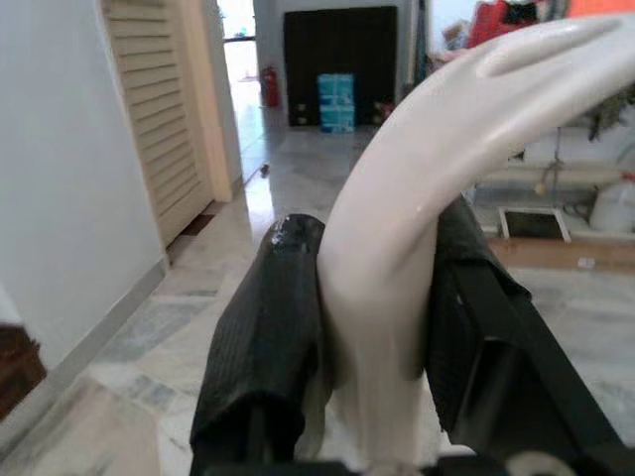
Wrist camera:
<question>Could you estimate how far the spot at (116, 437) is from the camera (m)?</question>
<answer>Approximately 0.912 metres.</answer>
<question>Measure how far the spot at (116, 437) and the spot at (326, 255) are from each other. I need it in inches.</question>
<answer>Approximately 41.9 inches.</answer>
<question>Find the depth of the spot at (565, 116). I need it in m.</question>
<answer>Approximately 0.075 metres.</answer>
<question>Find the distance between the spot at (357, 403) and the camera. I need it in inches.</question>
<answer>Approximately 3.0 inches.</answer>
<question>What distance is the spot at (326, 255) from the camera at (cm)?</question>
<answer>Approximately 7.2 centimetres.</answer>
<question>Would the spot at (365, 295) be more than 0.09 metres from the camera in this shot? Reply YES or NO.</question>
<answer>NO.</answer>
